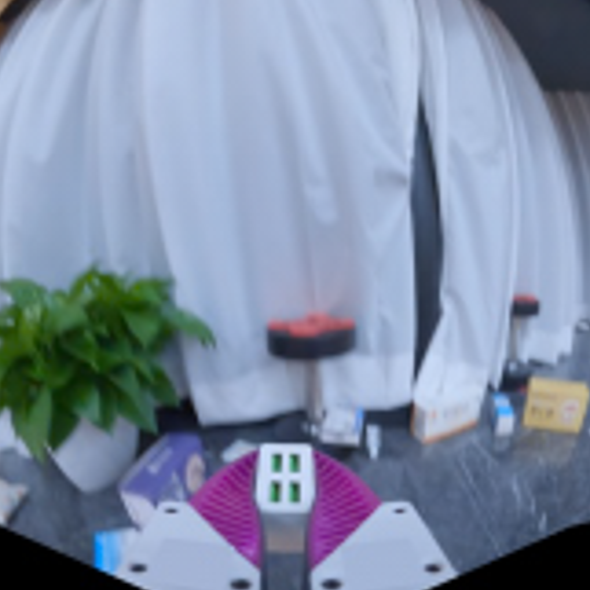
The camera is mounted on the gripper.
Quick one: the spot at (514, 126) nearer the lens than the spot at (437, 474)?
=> no
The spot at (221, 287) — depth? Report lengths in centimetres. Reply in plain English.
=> In camera coordinates, the spot at (221, 287) has a depth of 58.0 cm.
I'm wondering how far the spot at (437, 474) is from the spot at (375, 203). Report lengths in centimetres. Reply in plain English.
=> The distance from the spot at (375, 203) to the spot at (437, 474) is 50.1 cm.
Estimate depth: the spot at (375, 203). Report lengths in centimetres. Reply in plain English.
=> As far as I can tell, the spot at (375, 203) is 54.5 cm from the camera.
